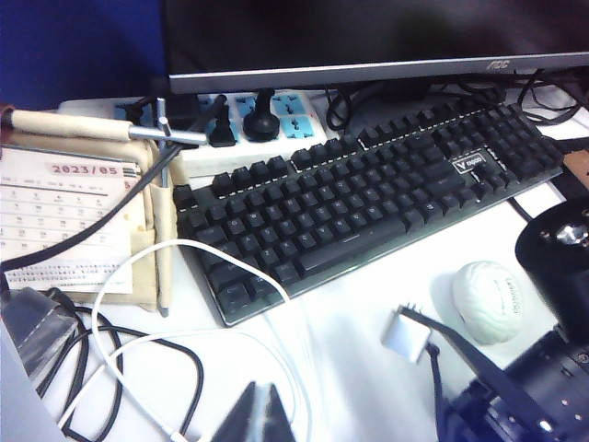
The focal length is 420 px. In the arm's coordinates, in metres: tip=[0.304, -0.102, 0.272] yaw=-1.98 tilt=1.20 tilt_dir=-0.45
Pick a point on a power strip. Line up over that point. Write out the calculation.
Power strip: pixel (212, 164)
Going straight down, the gripper lands: below the image
Gap right in the image ≈ -0.065 m
Gap up in the image ≈ 0.280 m
Image right, in the arm's axes = (cos(yaw), sin(yaw)) = (cos(-1.98), sin(-1.98)) = (-0.398, -0.917)
Image up, in the arm's axes = (-sin(yaw), cos(yaw)) = (0.917, -0.398)
Move = gap right × image right + gap up × image up = -0.065 × (-0.398, -0.917) + 0.280 × (0.917, -0.398) = (0.283, -0.052) m
Target = tip + move = (0.304, -0.102) + (0.283, -0.052) = (0.587, -0.154) m
Length of the move = √(0.283² + (-0.052)²) = 0.288 m
Lined up already (within 0.02 m)? 0.288 ≥ 0.02, so no
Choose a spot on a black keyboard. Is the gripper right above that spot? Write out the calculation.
Black keyboard: pixel (368, 199)
Going straight down, the gripper lands: below the image
Gap right in the image ≈ 0.093 m
Gap up in the image ≈ 0.248 m
Image right, in the arm's axes = (cos(yaw), sin(yaw)) = (cos(-1.98), sin(-1.98)) = (-0.398, -0.917)
Image up, in the arm's axes = (-sin(yaw), cos(yaw)) = (0.917, -0.398)
Move = gap right × image right + gap up × image up = 0.093 × (-0.398, -0.917) + 0.248 × (0.917, -0.398) = (0.190, -0.184) m
Target = tip + move = (0.304, -0.102) + (0.190, -0.184) = (0.494, -0.286) m
Length of the move = √(0.190² + (-0.184)²) = 0.264 m
Lined up (within 0.02 m)? 0.264 ≥ 0.02, so no
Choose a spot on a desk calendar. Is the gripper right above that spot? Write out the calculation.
Desk calendar: pixel (65, 221)
Going straight down, the gripper lands: below the image
Gap right in the image ≈ -0.144 m
Gap up in the image ≈ 0.152 m
Image right, in the arm's axes = (cos(yaw), sin(yaw)) = (cos(-1.98), sin(-1.98)) = (-0.398, -0.917)
Image up, in the arm's axes = (-sin(yaw), cos(yaw)) = (0.917, -0.398)
Move = gap right × image right + gap up × image up = -0.144 × (-0.398, -0.917) + 0.152 × (0.917, -0.398) = (0.197, 0.072) m
Target = tip + move = (0.304, -0.102) + (0.197, 0.072) = (0.501, -0.030) m
Length of the move = √(0.197² + 0.072²) = 0.210 m
Lined up (within 0.02 m)? 0.210 ≥ 0.02, so no
